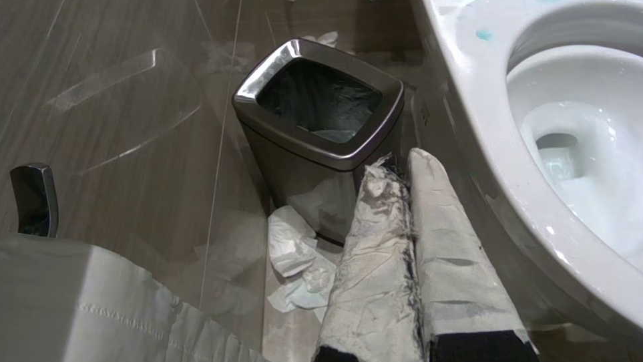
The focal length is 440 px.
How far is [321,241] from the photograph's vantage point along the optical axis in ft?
2.69

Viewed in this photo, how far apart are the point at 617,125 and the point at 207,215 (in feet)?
1.82

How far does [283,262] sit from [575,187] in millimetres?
483

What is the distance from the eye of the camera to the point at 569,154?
1.945 ft

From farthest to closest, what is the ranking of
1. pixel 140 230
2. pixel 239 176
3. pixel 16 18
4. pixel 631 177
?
pixel 239 176, pixel 631 177, pixel 140 230, pixel 16 18

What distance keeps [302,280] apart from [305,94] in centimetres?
32.0

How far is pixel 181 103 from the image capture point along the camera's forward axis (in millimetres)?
518

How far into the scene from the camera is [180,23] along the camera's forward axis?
545 mm

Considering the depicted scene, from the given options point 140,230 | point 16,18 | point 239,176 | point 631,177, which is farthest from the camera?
point 239,176

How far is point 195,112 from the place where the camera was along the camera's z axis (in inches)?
21.93

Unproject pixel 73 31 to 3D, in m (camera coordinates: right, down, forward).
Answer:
(-0.182, -0.110, 0.340)

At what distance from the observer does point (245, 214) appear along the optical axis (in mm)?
718

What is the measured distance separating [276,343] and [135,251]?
41.4 centimetres

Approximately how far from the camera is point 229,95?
2.347 ft

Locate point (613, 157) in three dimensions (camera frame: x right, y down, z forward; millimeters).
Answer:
(396, -32, 552)

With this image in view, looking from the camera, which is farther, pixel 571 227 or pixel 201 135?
pixel 201 135

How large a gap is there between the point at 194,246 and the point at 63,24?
0.839 feet

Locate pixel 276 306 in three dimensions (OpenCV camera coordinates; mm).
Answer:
(-76, 217, 752)

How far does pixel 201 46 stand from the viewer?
611 mm

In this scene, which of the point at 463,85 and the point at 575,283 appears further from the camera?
the point at 463,85

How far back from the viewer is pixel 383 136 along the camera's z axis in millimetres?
616

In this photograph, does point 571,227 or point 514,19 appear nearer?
point 571,227

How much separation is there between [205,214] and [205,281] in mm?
82
